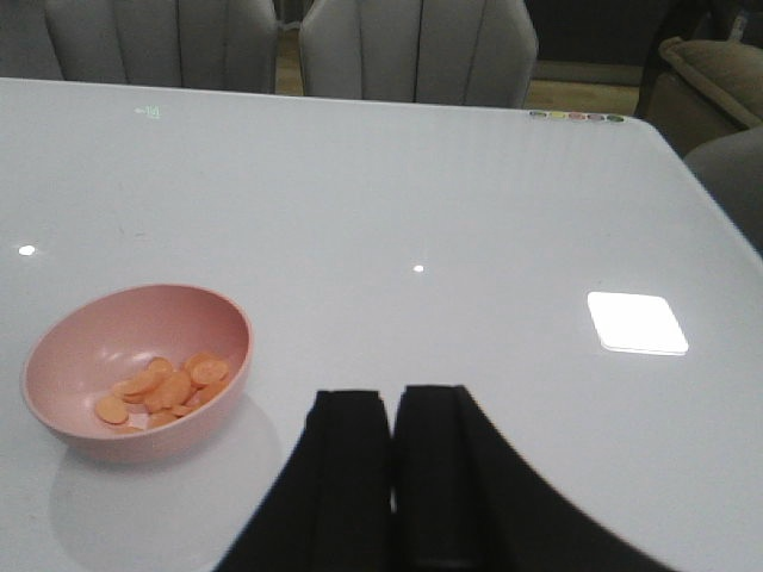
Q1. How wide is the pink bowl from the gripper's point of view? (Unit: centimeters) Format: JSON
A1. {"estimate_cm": 13.0}

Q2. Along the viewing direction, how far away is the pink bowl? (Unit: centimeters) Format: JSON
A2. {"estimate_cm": 40.4}

